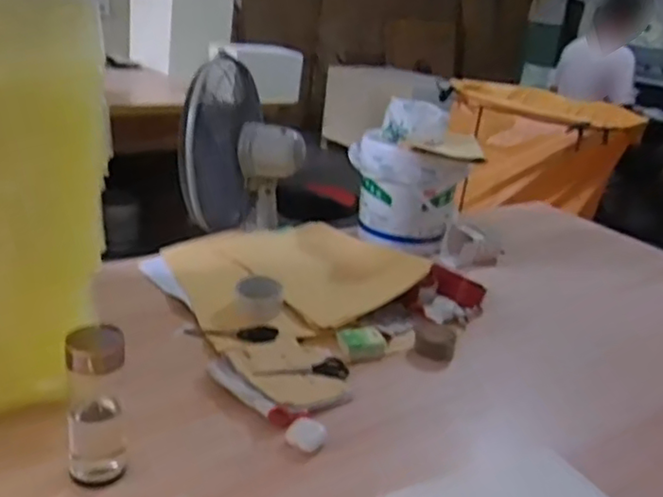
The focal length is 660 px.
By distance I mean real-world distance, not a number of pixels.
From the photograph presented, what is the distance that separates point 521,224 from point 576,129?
1.728 feet

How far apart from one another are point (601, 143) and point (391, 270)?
1.200 meters

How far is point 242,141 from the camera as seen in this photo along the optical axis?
1522 millimetres

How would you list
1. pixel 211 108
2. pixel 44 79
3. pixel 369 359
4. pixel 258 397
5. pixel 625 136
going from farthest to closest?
pixel 625 136 → pixel 211 108 → pixel 369 359 → pixel 258 397 → pixel 44 79

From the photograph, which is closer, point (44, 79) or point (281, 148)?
point (44, 79)

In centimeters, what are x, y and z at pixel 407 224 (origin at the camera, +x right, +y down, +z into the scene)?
(16.7, -5.3, 145.5)

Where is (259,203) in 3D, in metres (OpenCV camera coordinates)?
(-0.175, -0.110, 1.607)

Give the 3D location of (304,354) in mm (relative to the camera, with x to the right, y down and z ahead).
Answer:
(-45, 173, 1070)

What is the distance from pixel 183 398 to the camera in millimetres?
949

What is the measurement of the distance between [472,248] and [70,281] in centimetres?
88.2

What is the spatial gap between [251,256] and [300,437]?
55.1cm

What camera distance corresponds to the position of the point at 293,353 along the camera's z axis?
1.067 metres

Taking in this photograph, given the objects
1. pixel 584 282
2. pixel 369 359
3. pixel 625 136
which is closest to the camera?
pixel 369 359

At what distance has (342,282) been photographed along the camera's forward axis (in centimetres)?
124.0

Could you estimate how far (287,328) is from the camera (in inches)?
44.31

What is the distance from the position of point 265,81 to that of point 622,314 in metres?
1.826

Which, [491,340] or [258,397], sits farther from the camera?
[491,340]

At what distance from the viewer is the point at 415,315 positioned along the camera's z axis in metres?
1.213

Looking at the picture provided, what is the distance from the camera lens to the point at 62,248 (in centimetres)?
82.1

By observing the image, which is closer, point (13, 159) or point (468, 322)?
point (13, 159)

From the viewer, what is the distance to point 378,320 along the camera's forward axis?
3.863 ft

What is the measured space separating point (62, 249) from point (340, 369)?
45.5cm

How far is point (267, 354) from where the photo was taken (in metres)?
1.052
